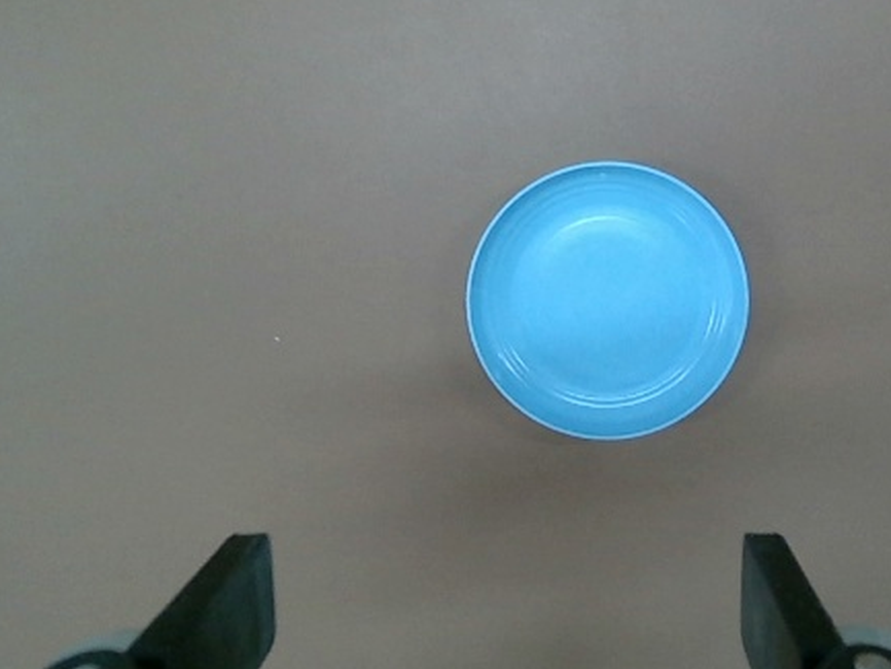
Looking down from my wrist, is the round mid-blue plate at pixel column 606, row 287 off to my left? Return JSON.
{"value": false}
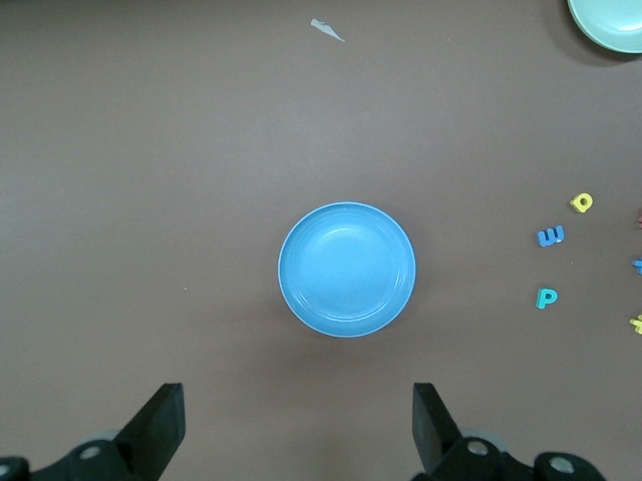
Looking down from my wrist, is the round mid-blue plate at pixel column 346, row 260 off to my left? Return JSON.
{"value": false}
